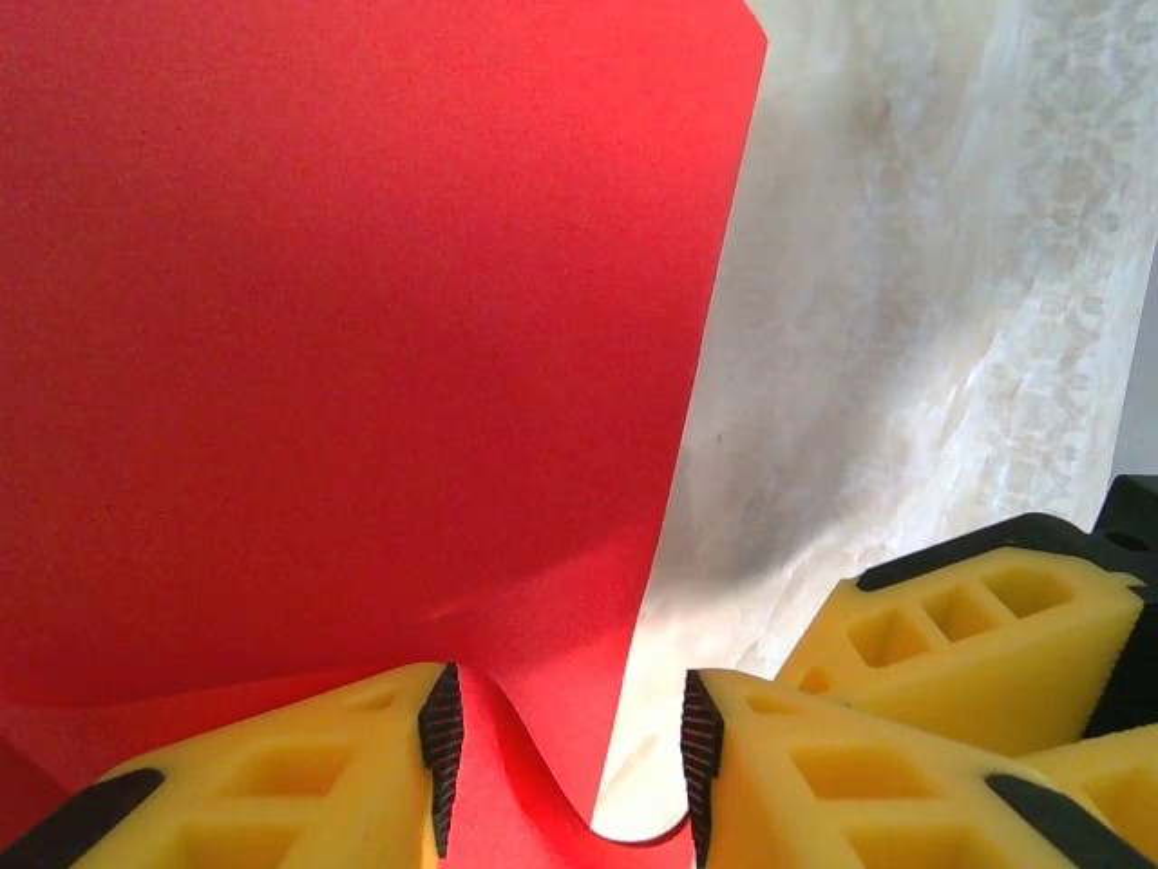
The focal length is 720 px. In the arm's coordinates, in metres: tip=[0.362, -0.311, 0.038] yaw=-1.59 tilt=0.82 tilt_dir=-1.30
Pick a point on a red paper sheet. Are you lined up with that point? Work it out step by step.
Red paper sheet: pixel (359, 270)
Going straight down, the gripper lands at: (478, 645)
Offset right in the picture ≈ -0.016 m
Offset up in the picture ≈ 0.055 m
Picture right, in the arm's axes = (cos(yaw), sin(yaw)) = (cos(-1.59), sin(-1.59)) = (-0.019, -1.000)
Picture up, in the arm's axes = (-sin(yaw), cos(yaw)) = (1.000, -0.019)
Move = offset right × picture right + offset up × picture up = -0.016 × (-0.019, -1.000) + 0.055 × (1.000, -0.019) = (0.055, 0.015) m
Target = tip + move = (0.362, -0.311) + (0.055, 0.015) = (0.417, -0.296) m
Length of the move = √(0.055² + 0.015²) = 0.057 m
Lined up (within 0.02 m)? 0.057 ≥ 0.02, so no
